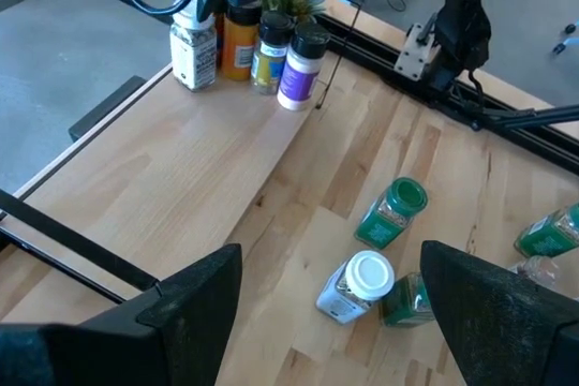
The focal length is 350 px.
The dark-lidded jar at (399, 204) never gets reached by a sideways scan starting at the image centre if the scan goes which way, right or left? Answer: left
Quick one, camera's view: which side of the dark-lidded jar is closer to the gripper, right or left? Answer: left
